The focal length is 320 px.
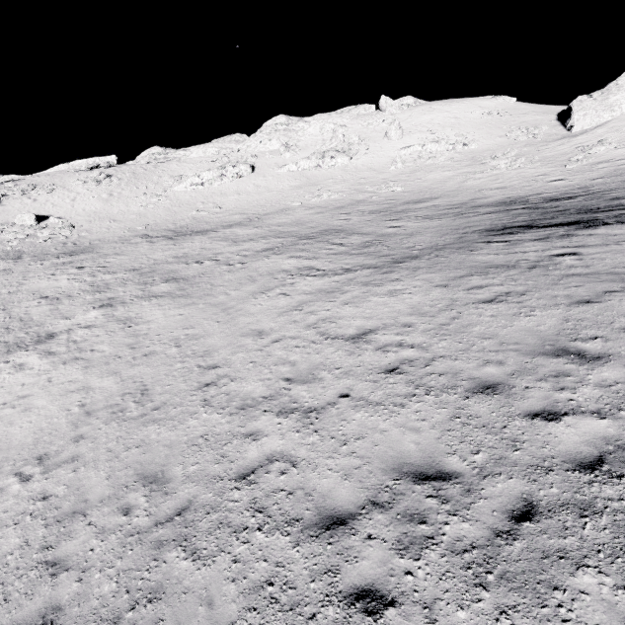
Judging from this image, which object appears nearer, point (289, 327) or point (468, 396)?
point (468, 396)

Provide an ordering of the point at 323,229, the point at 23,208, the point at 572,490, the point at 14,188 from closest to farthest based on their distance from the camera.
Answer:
the point at 572,490 → the point at 323,229 → the point at 23,208 → the point at 14,188

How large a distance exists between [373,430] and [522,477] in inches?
102

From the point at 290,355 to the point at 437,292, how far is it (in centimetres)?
562

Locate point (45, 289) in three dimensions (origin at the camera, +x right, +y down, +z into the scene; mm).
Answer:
(-18486, -1572, 22016)

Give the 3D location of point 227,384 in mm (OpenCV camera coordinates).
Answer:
(-2609, 2220, 9743)

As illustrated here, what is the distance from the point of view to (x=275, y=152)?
2191 inches

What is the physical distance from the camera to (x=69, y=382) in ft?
40.7

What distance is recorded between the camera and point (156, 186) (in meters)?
47.9

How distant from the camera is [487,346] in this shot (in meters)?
7.85

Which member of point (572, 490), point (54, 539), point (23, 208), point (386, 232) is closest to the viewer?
point (572, 490)

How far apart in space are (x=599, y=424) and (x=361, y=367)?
4834 millimetres

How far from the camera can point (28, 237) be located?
3543 cm

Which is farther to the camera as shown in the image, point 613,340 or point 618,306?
point 618,306

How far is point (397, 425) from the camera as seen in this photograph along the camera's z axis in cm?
647

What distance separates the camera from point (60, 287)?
2198 cm

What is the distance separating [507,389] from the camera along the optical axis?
253 inches

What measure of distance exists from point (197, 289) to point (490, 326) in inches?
587

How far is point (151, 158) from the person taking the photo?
5836cm

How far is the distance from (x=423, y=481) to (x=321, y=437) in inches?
90.1

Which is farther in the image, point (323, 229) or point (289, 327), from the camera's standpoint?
point (323, 229)

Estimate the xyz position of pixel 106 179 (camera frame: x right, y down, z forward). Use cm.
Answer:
(-3143, -2031, 4829)

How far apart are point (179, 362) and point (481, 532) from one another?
1058 centimetres
